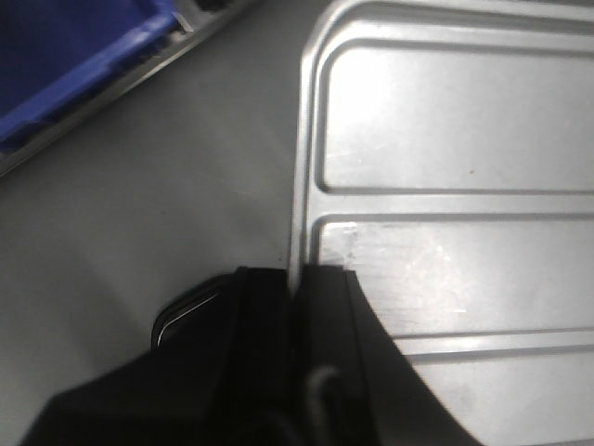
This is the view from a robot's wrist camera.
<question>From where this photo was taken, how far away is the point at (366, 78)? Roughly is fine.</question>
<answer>0.13 m</answer>
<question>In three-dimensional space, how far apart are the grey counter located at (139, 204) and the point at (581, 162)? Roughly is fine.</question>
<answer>0.90 m</answer>
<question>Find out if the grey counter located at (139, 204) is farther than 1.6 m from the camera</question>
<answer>nope</answer>
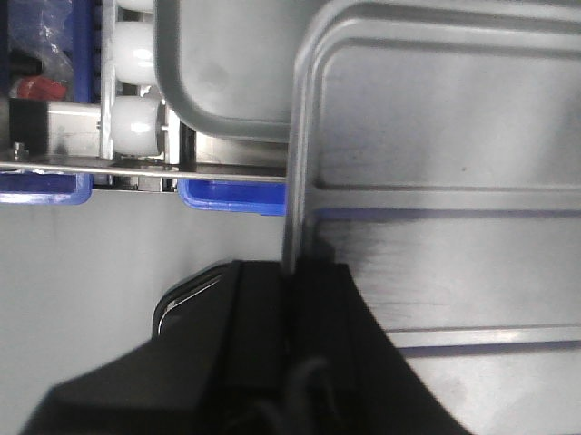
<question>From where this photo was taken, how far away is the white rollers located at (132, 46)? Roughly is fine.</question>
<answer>0.25 m</answer>
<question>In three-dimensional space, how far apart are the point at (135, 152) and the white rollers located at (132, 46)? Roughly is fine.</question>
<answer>0.06 m</answer>
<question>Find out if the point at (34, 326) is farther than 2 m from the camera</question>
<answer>nope</answer>
